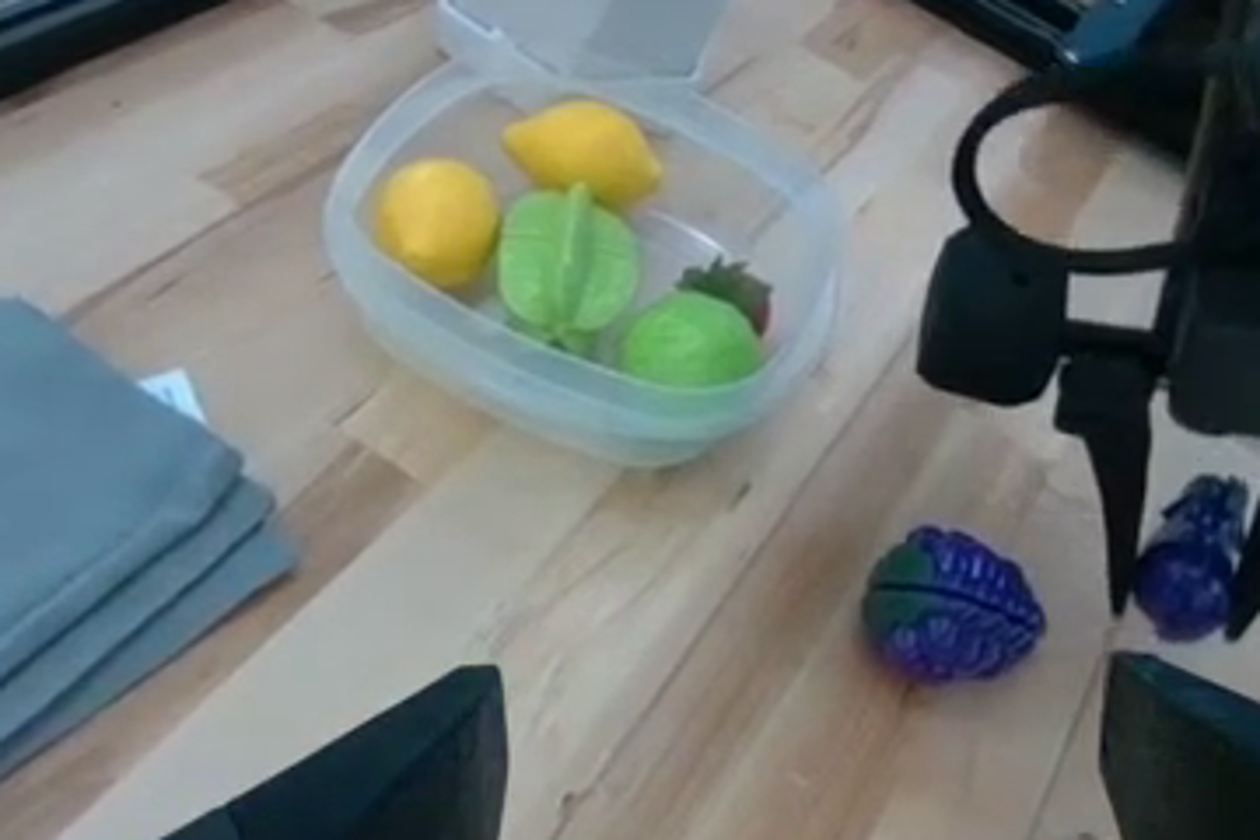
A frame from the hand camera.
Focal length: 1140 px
1. Scanning upward from the bottom edge of the image, which of the translucent whitish tupperware or the round green cabbage-like toy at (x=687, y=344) do you hit last?
(a) the round green cabbage-like toy (b) the translucent whitish tupperware
b
2. Is it accurate to tell a viewer of this photo that the round green cabbage-like toy sits on the right side of the translucent whitish tupperware?
(a) no (b) yes
b
3. Were the wrist camera rolled upside down about its lens axis, would the translucent whitish tupperware show up to the left or right of the round green cabbage-like toy?
(a) left (b) right
b
4. Suppose you tipped the photo onto its side so its top edge faced right. Which of the translucent whitish tupperware or the round green cabbage-like toy would sit nearer the left edge?
(a) the round green cabbage-like toy (b) the translucent whitish tupperware
a
